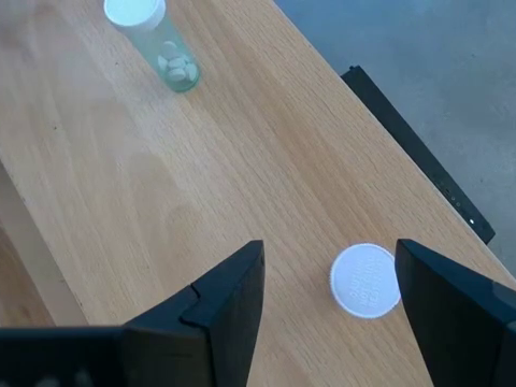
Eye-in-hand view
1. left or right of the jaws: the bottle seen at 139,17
left
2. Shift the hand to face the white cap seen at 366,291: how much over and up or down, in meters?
right 0.012, down 0.021
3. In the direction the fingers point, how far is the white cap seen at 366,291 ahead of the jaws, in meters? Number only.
0.008
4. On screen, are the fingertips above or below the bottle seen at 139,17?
below
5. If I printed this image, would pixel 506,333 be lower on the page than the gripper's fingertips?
yes
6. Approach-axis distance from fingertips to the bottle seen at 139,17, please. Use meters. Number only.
0.078
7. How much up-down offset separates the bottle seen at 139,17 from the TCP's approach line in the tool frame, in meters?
up 0.076
